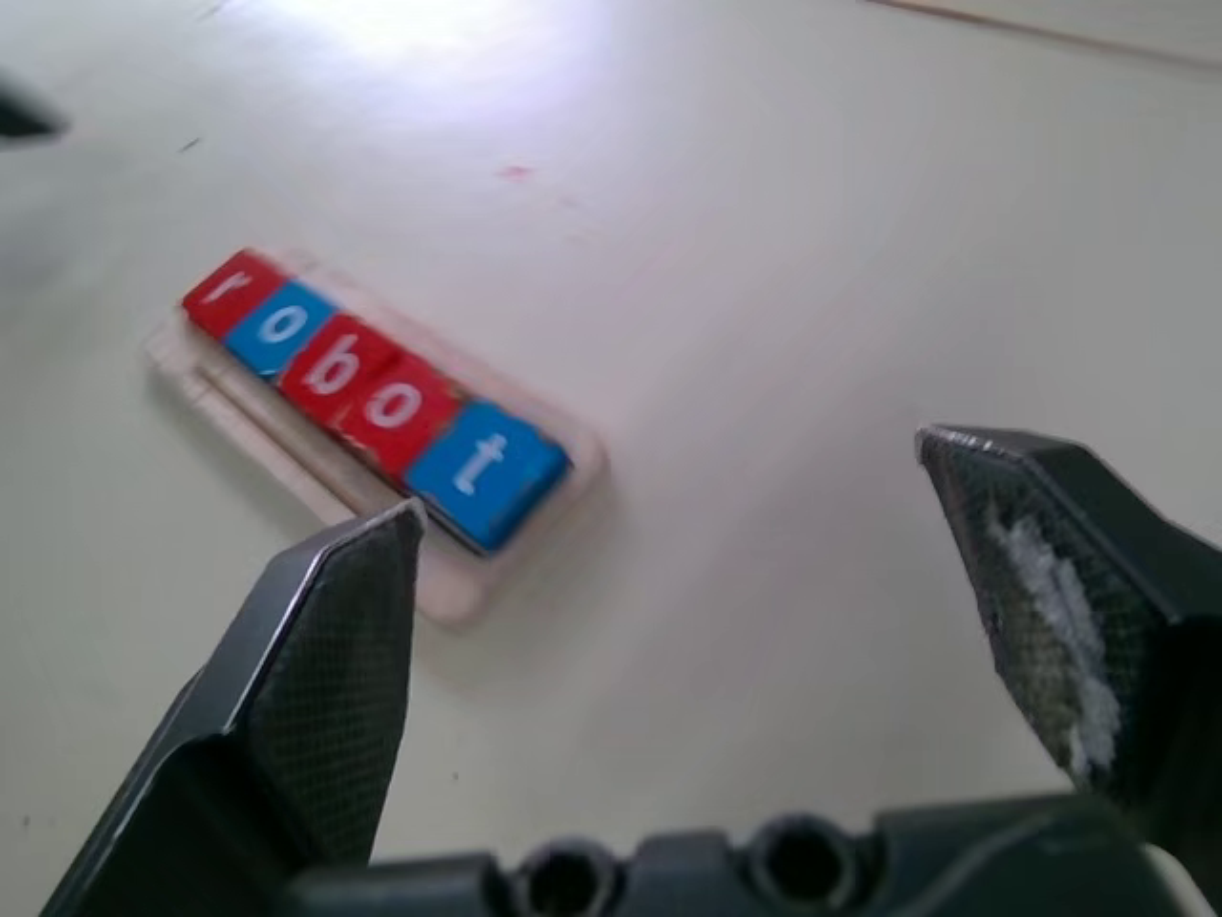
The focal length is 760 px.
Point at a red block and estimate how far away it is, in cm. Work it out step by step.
Position in the image: (249, 277)
Endpoints: (195, 323), (268, 260)
Apparent size = √((268 − 195)² + (323 − 260)²) = 96 px
True size ≈ 2.9 cm
Distance = focal length × true size / apparent size = 760 × 2.9 / 96 = 23.0 cm
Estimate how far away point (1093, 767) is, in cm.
6.6
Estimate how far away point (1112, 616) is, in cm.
6.4
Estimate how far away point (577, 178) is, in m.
0.239
